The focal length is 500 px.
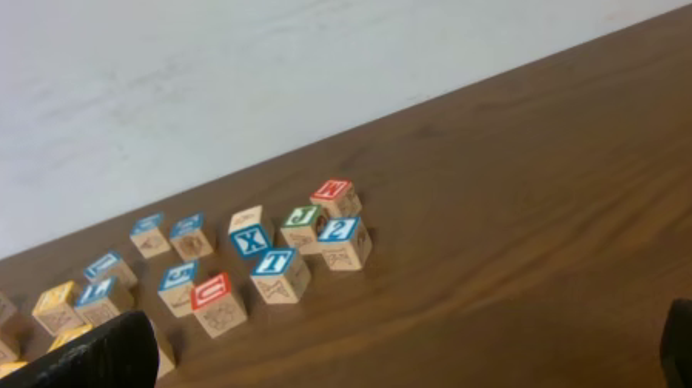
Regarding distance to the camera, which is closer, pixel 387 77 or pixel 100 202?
pixel 387 77

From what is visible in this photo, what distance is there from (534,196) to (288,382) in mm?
226

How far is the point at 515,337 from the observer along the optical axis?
0.286 meters

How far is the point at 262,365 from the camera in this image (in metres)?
0.349

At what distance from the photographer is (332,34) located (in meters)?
0.566

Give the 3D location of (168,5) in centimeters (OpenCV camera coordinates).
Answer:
(-18.5, -19.9, 53.8)

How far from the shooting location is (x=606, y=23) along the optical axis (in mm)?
582

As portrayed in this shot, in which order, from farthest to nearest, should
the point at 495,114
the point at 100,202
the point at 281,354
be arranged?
1. the point at 100,202
2. the point at 495,114
3. the point at 281,354

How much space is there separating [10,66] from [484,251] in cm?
52.6

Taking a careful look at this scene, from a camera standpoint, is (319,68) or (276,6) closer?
(276,6)

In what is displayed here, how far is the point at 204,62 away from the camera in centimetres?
57.0

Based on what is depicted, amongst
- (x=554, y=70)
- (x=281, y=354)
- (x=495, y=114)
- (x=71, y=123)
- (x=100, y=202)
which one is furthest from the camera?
(x=100, y=202)

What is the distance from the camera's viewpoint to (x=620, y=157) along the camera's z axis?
1.244ft

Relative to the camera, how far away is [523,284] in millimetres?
315

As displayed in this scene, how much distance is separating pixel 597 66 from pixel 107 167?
0.577 meters

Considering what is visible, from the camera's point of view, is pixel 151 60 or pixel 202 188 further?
pixel 202 188

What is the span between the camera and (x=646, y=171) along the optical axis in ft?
1.163

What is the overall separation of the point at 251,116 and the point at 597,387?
18.63 inches

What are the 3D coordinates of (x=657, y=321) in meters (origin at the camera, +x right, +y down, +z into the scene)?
(0.169, 0.069, 0.257)

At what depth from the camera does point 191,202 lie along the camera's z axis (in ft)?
2.006

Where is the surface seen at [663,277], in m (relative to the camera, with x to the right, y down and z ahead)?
(0.187, 0.050, 0.277)

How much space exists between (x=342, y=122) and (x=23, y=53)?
1.132 ft

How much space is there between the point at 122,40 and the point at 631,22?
0.598 m
